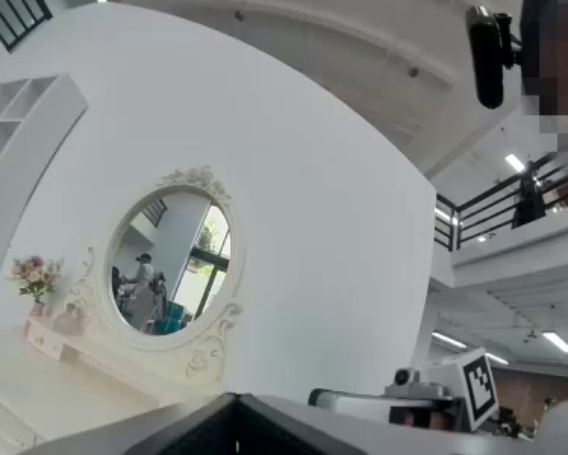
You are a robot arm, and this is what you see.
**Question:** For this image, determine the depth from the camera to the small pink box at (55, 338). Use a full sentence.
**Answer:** Seen from the camera, the small pink box at (55, 338) lies at a depth of 41.9 centimeters.

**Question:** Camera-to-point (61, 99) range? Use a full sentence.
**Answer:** The range from the camera to point (61, 99) is 76.6 centimeters.

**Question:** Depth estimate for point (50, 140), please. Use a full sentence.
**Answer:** The depth of point (50, 140) is 76.5 centimeters.

